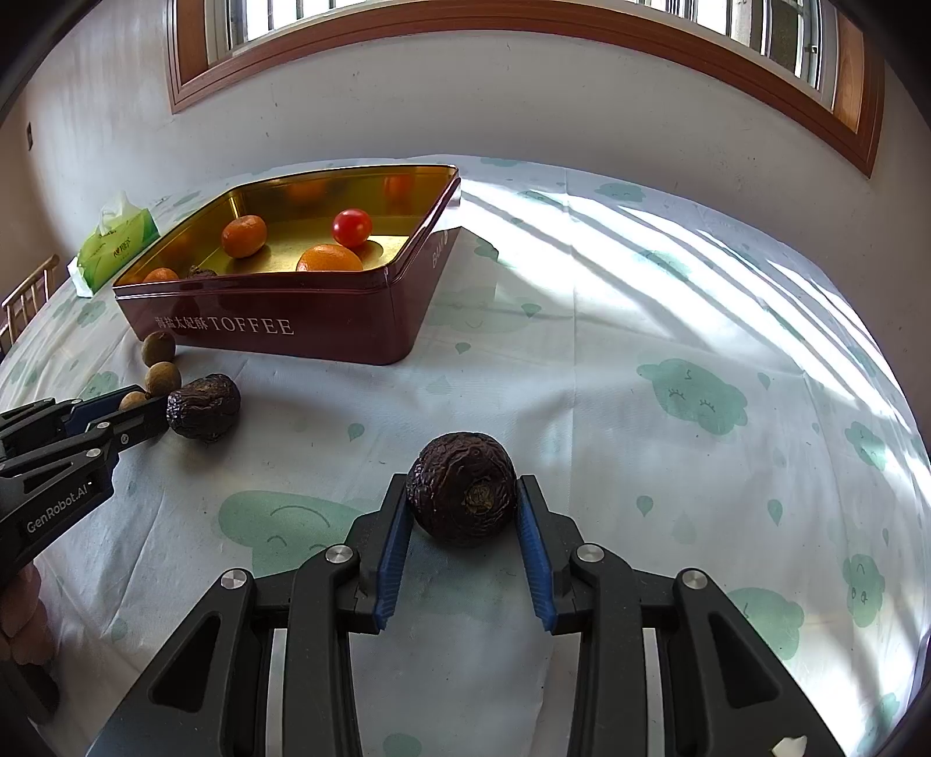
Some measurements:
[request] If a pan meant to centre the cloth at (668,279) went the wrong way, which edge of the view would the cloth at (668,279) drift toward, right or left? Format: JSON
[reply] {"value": "right"}
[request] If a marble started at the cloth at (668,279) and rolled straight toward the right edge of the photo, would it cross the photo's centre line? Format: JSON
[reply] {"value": "no"}
